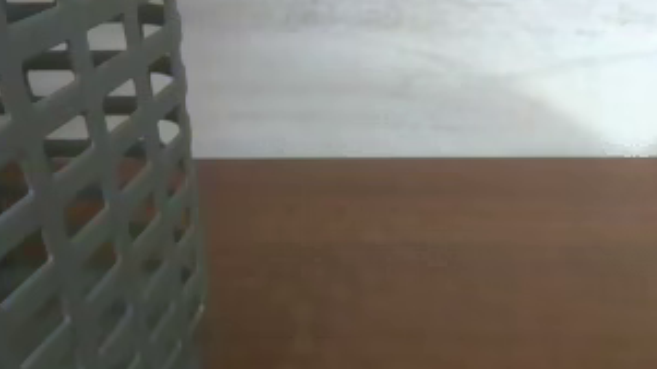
When pixel (278,291) and pixel (121,361) are compared by camera distance, the farther is pixel (278,291).
From the lens, pixel (223,363) is about 39.6 cm away.
The camera sees pixel (586,49) at a depth of 57.3 cm.
The z-distance from the camera to pixel (228,46) is 64.6 cm.
